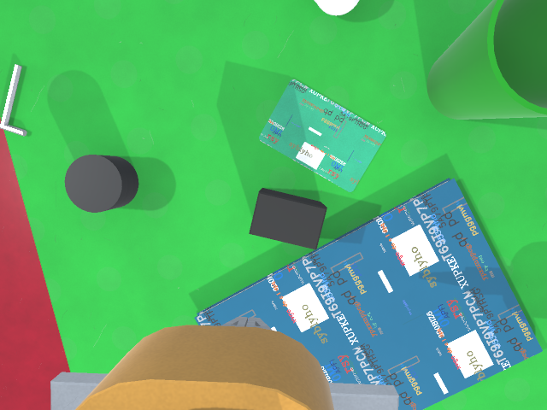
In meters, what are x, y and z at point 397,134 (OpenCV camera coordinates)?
(0.096, -0.055, 0.278)

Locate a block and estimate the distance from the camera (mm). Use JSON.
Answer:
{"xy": [288, 218], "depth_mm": 243}

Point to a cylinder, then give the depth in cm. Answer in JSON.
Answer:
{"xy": [101, 183], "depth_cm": 25.8}

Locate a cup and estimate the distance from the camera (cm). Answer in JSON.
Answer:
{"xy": [478, 73], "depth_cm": 18.9}

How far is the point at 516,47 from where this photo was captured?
9.48 inches

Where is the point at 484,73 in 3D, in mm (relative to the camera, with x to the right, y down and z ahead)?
(108, -67, 183)

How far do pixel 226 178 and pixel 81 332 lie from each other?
0.593ft

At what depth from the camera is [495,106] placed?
0.20m

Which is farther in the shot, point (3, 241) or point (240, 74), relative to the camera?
point (3, 241)

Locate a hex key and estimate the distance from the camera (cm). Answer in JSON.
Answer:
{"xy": [10, 103], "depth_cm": 28.0}

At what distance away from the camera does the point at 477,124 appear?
0.28 meters

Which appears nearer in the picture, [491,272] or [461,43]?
[461,43]

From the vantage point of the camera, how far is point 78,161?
0.843 feet

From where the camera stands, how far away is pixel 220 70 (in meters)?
0.28

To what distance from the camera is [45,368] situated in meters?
1.12

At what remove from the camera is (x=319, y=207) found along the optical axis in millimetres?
241

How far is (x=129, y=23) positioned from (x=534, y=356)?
0.42 meters

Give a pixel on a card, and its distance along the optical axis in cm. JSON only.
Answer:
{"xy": [321, 136], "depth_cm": 27.9}

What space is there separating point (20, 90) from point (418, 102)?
0.31 metres

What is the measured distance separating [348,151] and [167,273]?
17.7 cm

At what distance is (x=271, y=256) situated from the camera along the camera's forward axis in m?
0.29

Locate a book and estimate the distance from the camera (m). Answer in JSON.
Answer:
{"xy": [397, 302], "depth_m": 0.283}
